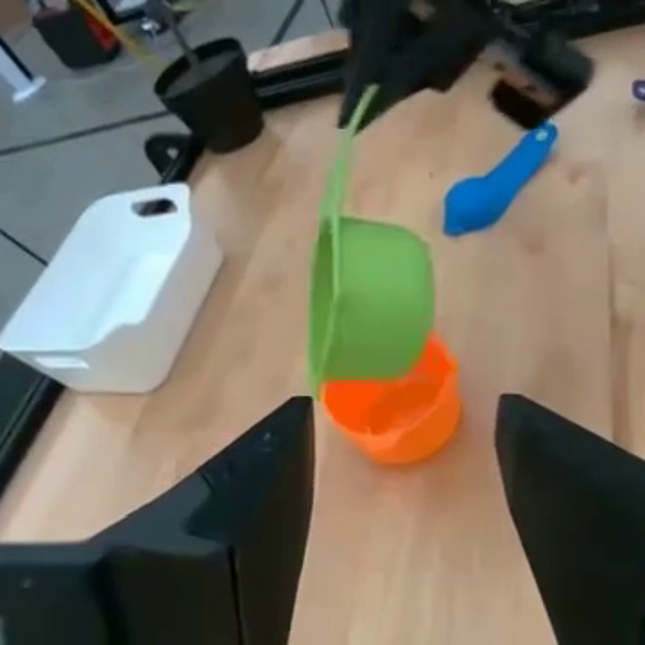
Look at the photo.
If something moved straight from the lens to each object at the same pace, which trip, to the green cup located at (373, 276) or the orange cup located at (366, 409), would be slower? Answer: the orange cup
Is `depth(the orange cup located at (366, 409)) - depth(the green cup located at (373, 276))` positive or negative? Answer: positive
